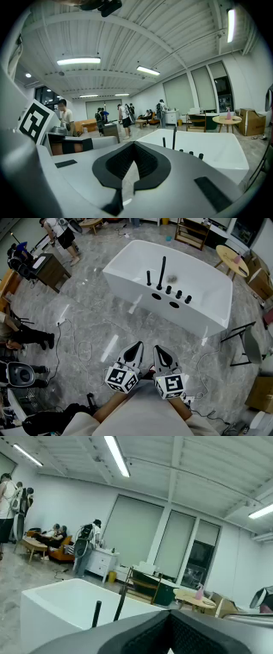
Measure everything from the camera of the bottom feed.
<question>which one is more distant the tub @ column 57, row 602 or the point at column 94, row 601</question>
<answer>The more distant is the point at column 94, row 601.</answer>
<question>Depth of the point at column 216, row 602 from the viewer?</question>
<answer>The point at column 216, row 602 sits about 214.7 cm away.</answer>
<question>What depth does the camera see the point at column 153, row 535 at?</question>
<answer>About 368.9 cm.</answer>
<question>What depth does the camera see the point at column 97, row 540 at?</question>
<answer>Roughly 336.6 cm.</answer>
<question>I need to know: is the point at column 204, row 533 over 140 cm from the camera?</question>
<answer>Yes</answer>
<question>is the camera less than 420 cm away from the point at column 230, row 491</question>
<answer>Yes</answer>
